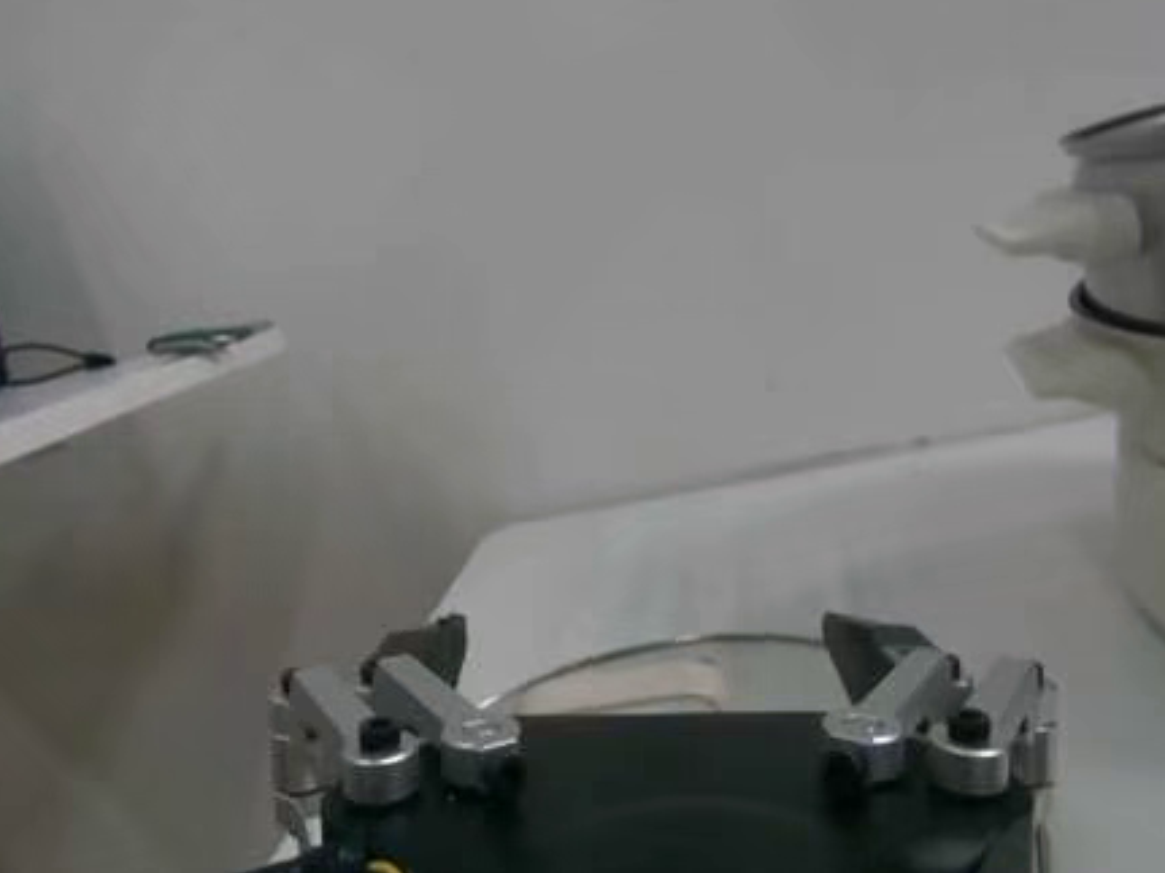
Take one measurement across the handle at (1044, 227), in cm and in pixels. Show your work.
Real size: about 5.9 cm
Opposite edges: (979, 227), (1139, 227)
Size in the image = 1139 - 979 = 160 px
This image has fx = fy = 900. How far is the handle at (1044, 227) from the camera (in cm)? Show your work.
Distance = focal length * real size / size in the image = 900 * 5.9 / 160 = 33.2 cm
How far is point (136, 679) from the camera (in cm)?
90.8
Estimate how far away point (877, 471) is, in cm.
68.2
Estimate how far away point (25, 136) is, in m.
0.76
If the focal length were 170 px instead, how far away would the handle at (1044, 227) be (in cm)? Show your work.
Distance = focal length * real size / size in the image = 170 * 5.9 / 160 = 6.3 cm
